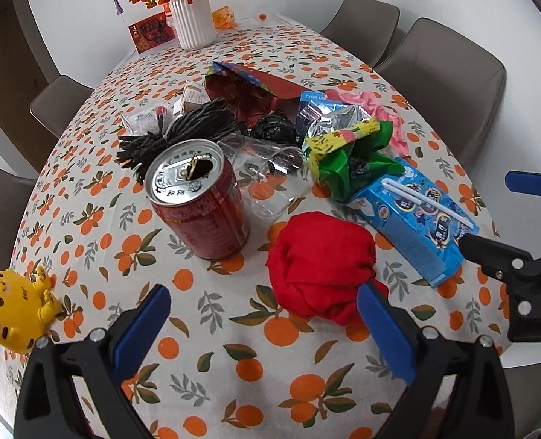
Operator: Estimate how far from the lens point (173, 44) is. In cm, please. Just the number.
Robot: 66.3
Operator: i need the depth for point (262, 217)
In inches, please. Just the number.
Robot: 8.8
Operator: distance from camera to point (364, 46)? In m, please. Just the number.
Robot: 0.733
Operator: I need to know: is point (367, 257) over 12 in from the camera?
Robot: No
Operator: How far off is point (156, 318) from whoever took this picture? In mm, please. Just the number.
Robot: 94
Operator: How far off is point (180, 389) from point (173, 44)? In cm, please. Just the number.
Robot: 103.6
